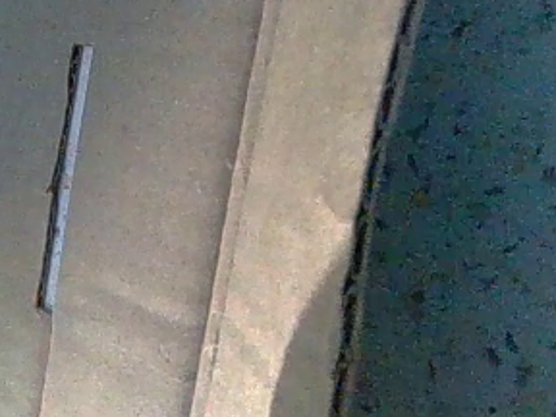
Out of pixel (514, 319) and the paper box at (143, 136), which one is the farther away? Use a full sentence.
Between pixel (514, 319) and the paper box at (143, 136), the one lying at greater depth is the paper box at (143, 136).
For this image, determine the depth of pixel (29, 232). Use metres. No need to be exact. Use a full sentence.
Pixel (29, 232) has a depth from the camera of 0.16 metres.
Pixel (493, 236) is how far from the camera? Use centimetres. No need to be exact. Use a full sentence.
From the lens, pixel (493, 236) is about 10 centimetres away.
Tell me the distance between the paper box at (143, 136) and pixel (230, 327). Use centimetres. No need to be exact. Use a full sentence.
Measured in 3D, the distance from the paper box at (143, 136) to pixel (230, 327) is 5 centimetres.
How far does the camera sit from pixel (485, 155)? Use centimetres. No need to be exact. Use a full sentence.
Along the camera's viewing axis, pixel (485, 155) is 10 centimetres out.
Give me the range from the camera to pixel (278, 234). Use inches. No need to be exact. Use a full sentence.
The camera is separated from pixel (278, 234) by 4 inches.
